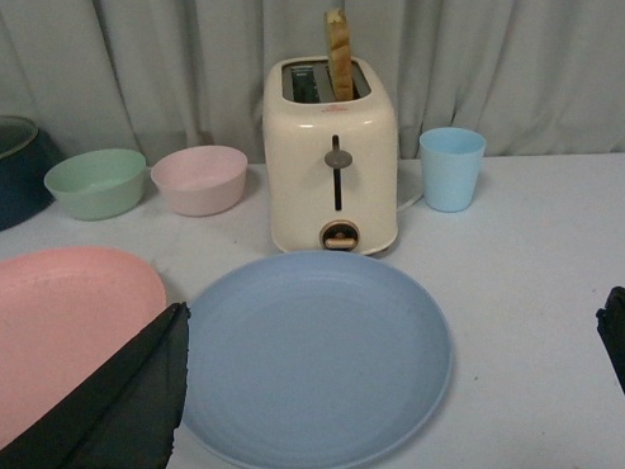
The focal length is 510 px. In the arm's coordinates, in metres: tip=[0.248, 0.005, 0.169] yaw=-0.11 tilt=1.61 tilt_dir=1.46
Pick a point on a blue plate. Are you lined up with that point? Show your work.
Blue plate: at (307, 359)
Going straight down, the gripper lands: below the picture
Offset right in the picture ≈ -0.038 m
Offset up in the picture ≈ 0.227 m
Picture right, in the arm's axes = (cos(yaw), sin(yaw)) = (cos(-0.11), sin(-0.11)) = (0.994, -0.110)
Picture up, in the arm's axes = (-sin(yaw), cos(yaw)) = (0.110, 0.994)
Move = offset right · picture right + offset up · picture up = -0.038 · (0.994, -0.110) + 0.227 · (0.110, 0.994) = (-0.013, 0.230) m
Target = tip + move = (0.248, 0.005) + (-0.013, 0.230) = (0.235, 0.235) m
Distance to move = √((-0.013)² + 0.230²) = 0.230 m
Lined up (within 0.02 m)? 0.230 ≥ 0.02, so no
